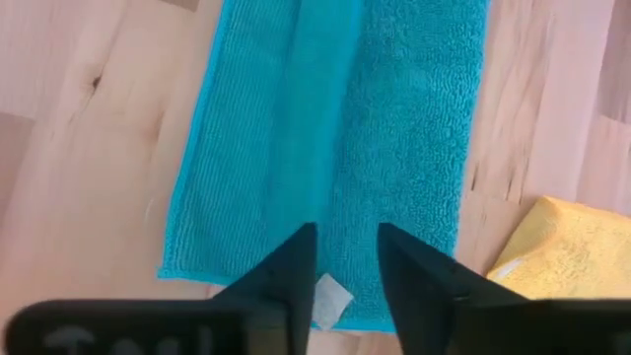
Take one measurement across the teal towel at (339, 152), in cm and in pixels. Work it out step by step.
True size ≈ 15.4 cm
Edge pixels: (190, 131), (462, 171)
Apparent size = sqrt((462 - 190)^2 + (171 - 131)^2) = 275 px
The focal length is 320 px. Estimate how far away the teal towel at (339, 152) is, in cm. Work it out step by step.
Depth = focal length * true size / apparent size = 320 * 15.4 / 275 = 17.9 cm
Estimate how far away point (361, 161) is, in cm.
17.8
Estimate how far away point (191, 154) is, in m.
0.160
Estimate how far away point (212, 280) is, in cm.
15.9
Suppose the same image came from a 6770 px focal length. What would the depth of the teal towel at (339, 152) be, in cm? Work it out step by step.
Depth = focal length * true size / apparent size = 6770 * 15.4 / 275 = 379.1 cm
